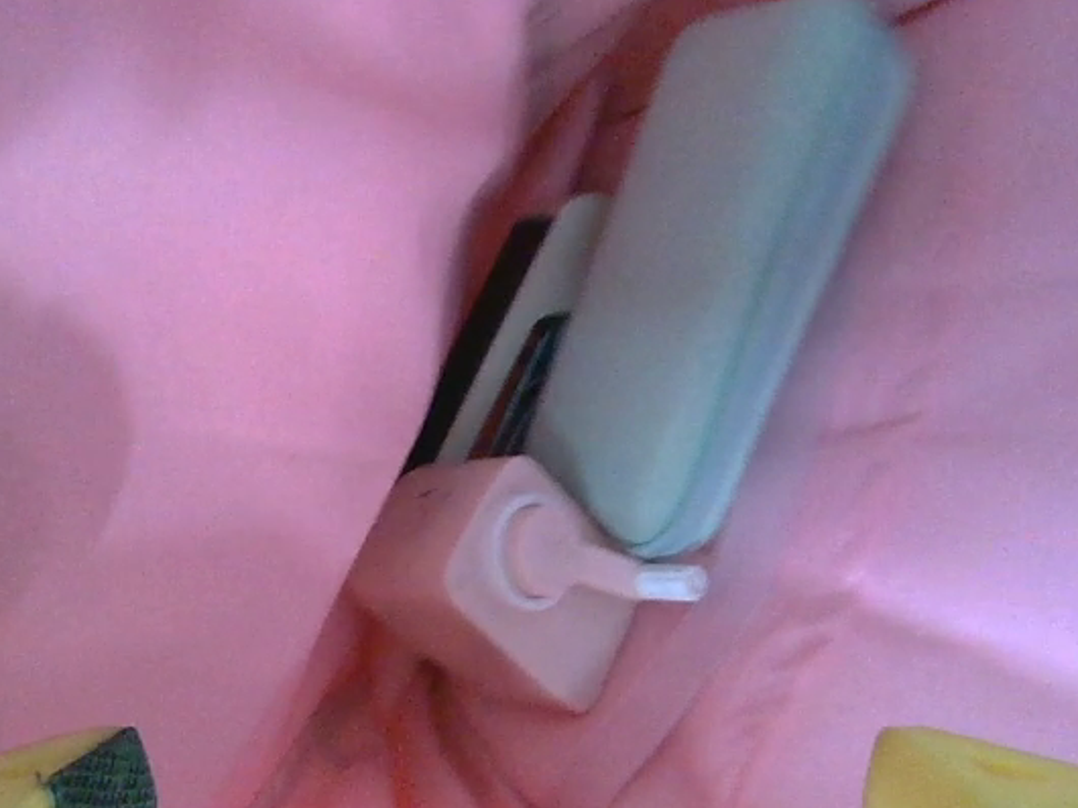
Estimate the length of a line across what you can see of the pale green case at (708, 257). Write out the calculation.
True size ~ 6.4 cm
Edge pixels: (608, 213), (816, 306)
Apparent size = sqrt((816 - 608)**2 + (306 - 213)**2) = 228 px
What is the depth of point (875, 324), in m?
0.198
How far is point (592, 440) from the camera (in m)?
0.220
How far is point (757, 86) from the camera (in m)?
0.206
